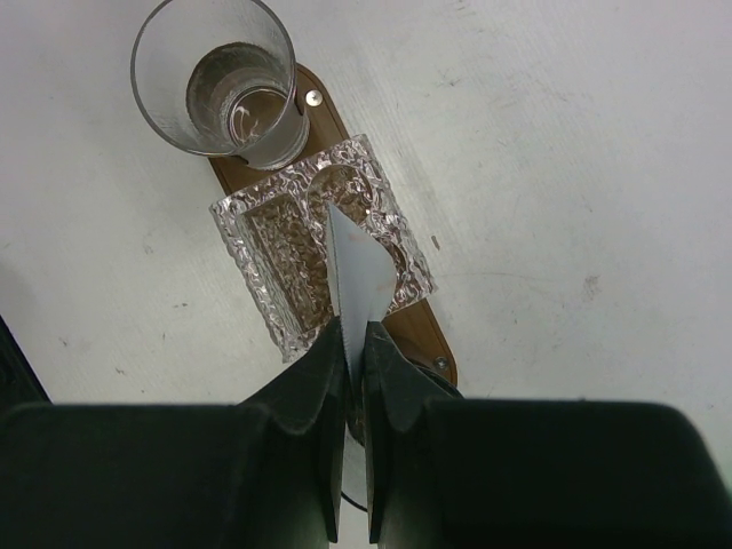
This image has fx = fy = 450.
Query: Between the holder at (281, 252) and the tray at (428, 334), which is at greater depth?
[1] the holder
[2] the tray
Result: 2
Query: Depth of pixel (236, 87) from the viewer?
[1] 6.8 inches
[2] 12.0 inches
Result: 2
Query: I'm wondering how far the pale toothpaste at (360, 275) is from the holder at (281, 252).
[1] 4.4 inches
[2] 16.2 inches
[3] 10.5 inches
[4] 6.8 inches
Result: 1
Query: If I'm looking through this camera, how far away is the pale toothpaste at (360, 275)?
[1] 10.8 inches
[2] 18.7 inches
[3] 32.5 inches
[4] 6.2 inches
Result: 4
